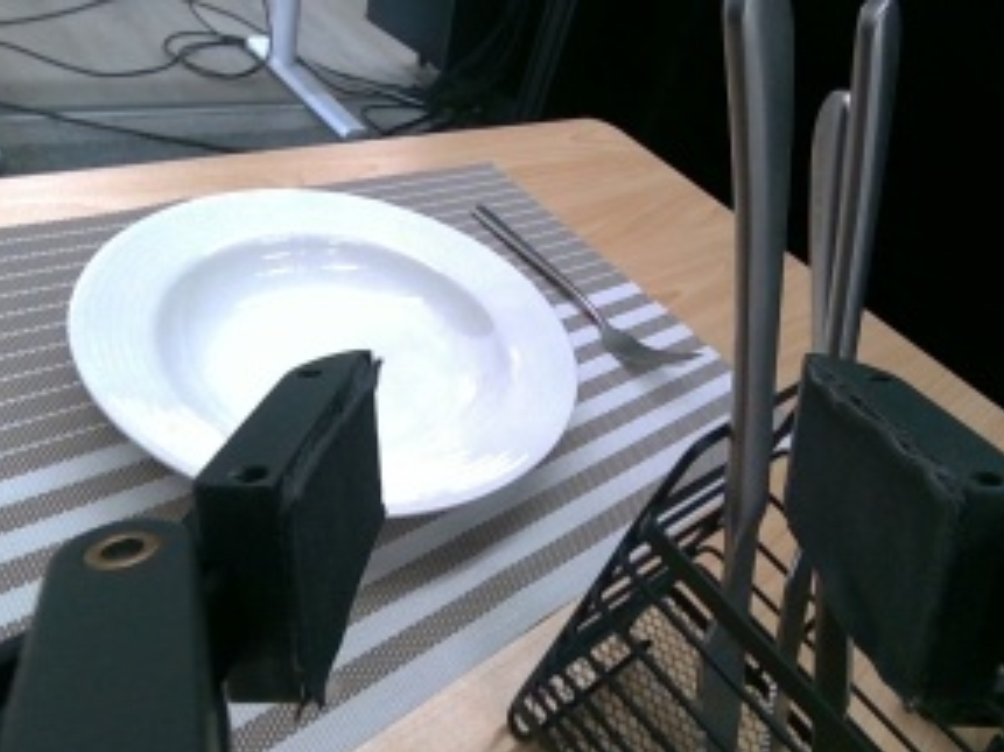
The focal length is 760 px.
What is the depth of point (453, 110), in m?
2.028
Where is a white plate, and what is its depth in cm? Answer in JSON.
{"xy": [253, 281], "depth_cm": 36.3}
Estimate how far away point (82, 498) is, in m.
0.274
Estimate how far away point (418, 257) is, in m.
0.394
